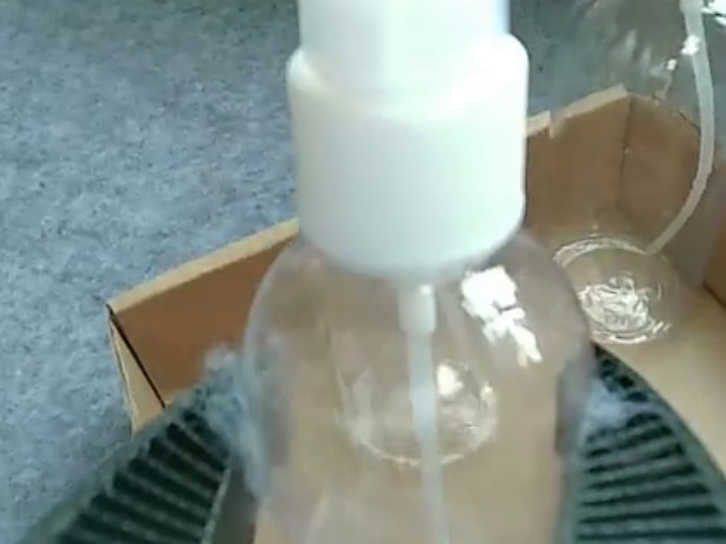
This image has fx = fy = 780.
Query: Less than 10 centimeters between the lens and the cardboard box near [180, 304]?
Result: Nope.
Query: what is distance of the point at [97, 253] to the camera
Tell me briefly.
Result: It's 25.8 centimeters away.
Query: Looking at this photo, is the point at [258, 429] farther from the camera than the point at [725, 363]?
Result: Nope.
